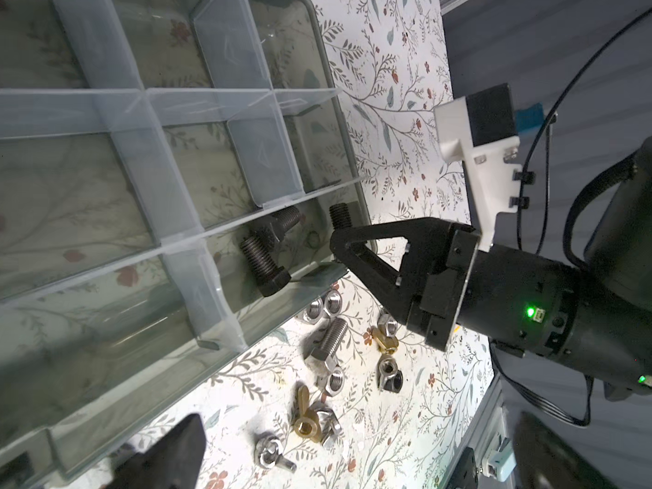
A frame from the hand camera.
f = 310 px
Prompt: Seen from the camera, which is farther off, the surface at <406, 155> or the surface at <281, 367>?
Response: surface at <406, 155>

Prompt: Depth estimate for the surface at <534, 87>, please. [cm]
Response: 51.8

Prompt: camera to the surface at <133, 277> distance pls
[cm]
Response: 18.9

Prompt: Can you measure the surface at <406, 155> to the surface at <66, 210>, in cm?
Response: 36.8

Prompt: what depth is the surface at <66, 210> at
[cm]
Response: 17.2

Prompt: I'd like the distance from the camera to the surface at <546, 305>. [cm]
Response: 16.1

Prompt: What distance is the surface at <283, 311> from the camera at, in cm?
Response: 21.1

